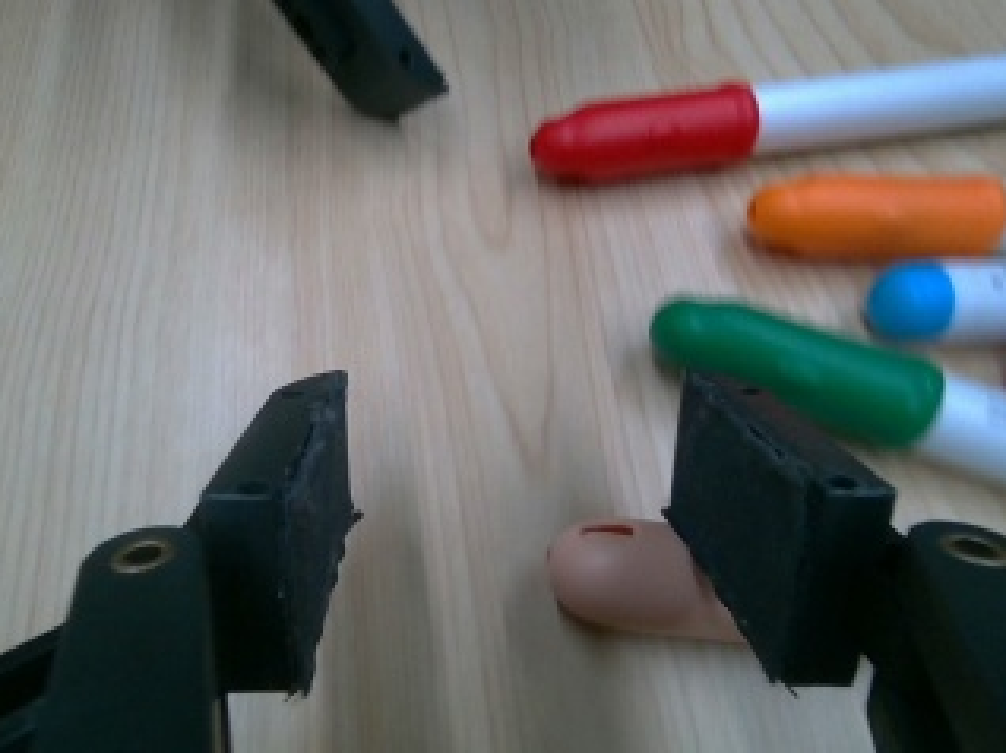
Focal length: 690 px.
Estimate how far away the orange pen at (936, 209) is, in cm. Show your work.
Physical size ~ 1.5 cm
Edge pixels: (936, 178), (936, 254)
Apparent size = 254 - 178 = 76 px
Depth = focal length * physical size / apparent size = 690 * 1.5 / 76 = 13.6 cm
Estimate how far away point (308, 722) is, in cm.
10.2
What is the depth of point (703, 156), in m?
0.146
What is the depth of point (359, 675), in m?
0.105
